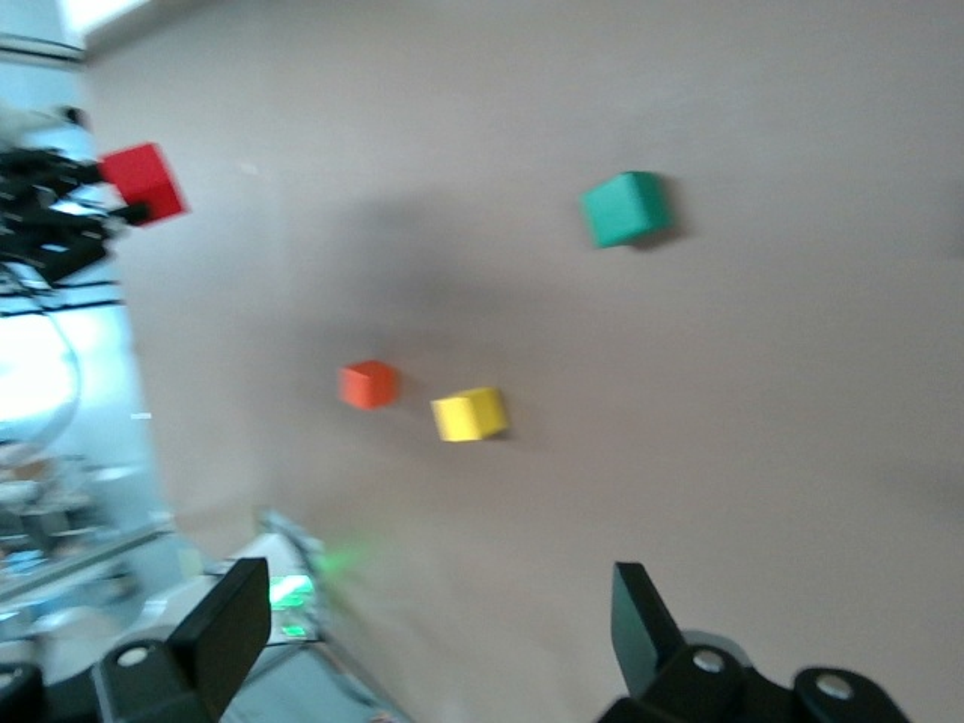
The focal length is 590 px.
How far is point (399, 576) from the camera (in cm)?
90.3
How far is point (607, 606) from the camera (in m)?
0.646
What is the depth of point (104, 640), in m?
0.938
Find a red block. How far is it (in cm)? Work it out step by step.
Location: (145, 179)
Endpoints: (124, 149), (159, 220)
Size in the image = √((159 - 124)² + (220 - 149)²) = 79 px
Actual size ≈ 6.8 cm
Distance from the camera = focal length · actual size / size in the image = 590 · 6.8 / 79 = 50.8 cm
